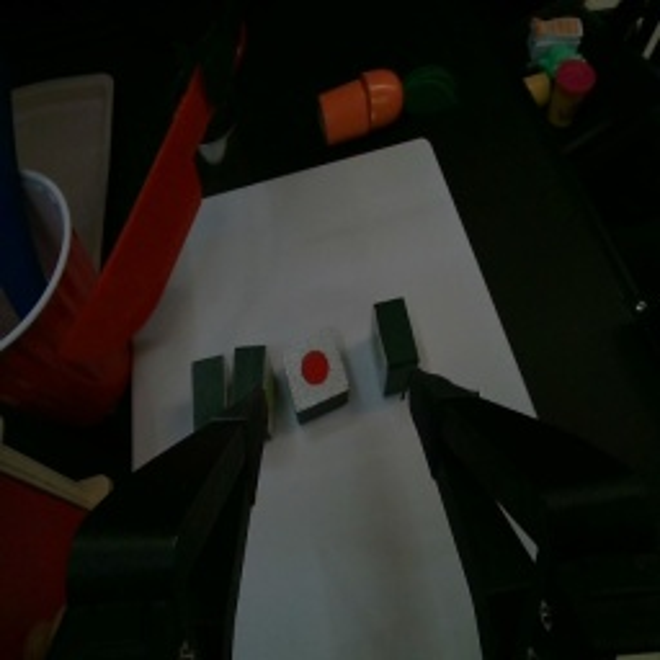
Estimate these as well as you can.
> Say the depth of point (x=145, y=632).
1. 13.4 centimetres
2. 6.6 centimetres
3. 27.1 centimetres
2
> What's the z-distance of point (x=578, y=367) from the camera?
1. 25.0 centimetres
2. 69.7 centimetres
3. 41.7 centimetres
1
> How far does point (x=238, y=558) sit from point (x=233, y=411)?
3.0 centimetres
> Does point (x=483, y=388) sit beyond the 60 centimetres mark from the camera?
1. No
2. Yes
1
